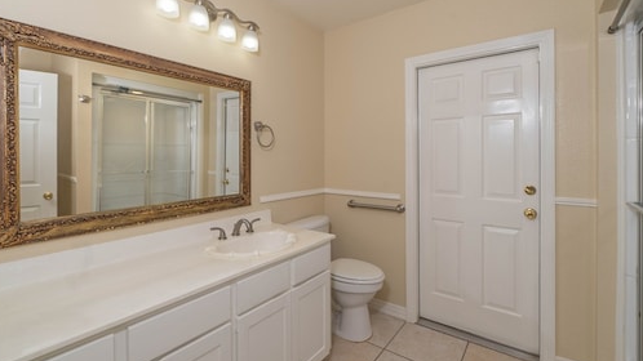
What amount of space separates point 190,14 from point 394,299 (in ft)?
7.88

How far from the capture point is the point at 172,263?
1.34 metres

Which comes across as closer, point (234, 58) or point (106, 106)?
point (106, 106)

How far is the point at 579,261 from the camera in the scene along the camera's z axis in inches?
63.7

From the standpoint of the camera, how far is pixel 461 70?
1.98m

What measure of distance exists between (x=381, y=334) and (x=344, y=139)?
5.11 feet

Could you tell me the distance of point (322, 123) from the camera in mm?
2611

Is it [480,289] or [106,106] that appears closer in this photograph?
[106,106]

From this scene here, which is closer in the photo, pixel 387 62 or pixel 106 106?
pixel 106 106

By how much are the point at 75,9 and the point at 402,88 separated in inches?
75.5

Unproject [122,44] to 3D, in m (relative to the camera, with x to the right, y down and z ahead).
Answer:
(-0.94, -0.65, 1.39)

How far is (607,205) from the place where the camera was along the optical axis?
4.75 feet

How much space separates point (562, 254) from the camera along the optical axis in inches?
65.5

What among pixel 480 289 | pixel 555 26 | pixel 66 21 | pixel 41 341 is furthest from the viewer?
pixel 480 289

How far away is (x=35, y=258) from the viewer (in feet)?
3.85

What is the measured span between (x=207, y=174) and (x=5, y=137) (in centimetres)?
83

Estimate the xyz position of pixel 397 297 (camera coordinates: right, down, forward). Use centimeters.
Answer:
(61, 93, 231)

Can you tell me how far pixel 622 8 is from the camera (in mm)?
1257

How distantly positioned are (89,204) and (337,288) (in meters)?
1.47

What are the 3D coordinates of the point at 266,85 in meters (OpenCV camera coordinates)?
(-0.39, -0.69, 2.09)

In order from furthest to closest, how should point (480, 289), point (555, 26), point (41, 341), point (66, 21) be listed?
point (480, 289), point (555, 26), point (66, 21), point (41, 341)

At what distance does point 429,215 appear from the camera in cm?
218

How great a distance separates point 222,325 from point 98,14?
1466 mm
